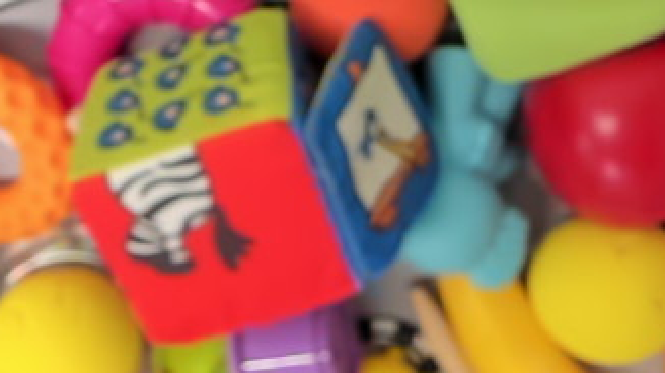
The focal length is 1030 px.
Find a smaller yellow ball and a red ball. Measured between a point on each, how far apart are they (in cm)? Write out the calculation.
Smaller yellow ball: at (611, 288), depth ≈ 40.6 cm
Red ball: at (635, 130), depth ≈ 37.0 cm
Offset across the image ≈ 6.1 cm
Depth offset = 40.6 - 37.0 = 3.6 cm
Distance = sqrt(offset across the image^2 + depth offset^2) = sqrt(6.1^2 + 3.6^2) = 7.1 cm
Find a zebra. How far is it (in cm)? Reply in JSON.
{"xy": [195, 171], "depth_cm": 31.4}
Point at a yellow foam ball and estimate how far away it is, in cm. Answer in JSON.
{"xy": [59, 341], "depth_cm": 39.1}
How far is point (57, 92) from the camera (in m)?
0.403
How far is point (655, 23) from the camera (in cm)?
35.3
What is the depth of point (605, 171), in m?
0.379
